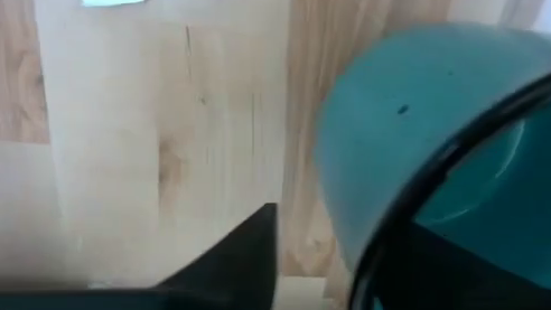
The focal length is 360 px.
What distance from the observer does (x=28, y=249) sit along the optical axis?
6.84 inches

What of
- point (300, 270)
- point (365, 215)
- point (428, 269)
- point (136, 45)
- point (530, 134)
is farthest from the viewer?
point (300, 270)

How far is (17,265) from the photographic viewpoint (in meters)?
0.178

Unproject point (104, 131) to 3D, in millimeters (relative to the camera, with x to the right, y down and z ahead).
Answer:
(-70, -10, 151)

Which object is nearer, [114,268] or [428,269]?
[428,269]

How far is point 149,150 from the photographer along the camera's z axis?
157 mm

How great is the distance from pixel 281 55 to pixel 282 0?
0.066 ft

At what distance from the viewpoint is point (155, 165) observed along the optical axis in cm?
16.0

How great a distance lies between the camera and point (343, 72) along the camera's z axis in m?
0.148

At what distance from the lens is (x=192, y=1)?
0.132 metres

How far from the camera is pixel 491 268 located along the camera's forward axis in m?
0.065

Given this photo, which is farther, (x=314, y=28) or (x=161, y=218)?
(x=161, y=218)

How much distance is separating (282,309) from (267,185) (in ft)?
0.277

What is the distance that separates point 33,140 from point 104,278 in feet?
0.257

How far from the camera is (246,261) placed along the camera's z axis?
0.226 ft

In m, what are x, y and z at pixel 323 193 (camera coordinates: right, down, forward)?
(0.022, 0.018, 0.168)

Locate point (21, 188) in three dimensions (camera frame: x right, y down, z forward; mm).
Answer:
(-110, 15, 159)

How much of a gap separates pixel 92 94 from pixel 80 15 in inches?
1.16

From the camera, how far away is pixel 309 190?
0.174 m

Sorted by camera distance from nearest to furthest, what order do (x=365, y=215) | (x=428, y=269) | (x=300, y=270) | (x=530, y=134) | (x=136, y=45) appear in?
(x=428, y=269) < (x=365, y=215) < (x=136, y=45) < (x=530, y=134) < (x=300, y=270)

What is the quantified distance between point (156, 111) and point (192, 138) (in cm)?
1.8

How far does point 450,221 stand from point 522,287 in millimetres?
139

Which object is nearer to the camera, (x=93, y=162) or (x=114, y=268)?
(x=93, y=162)
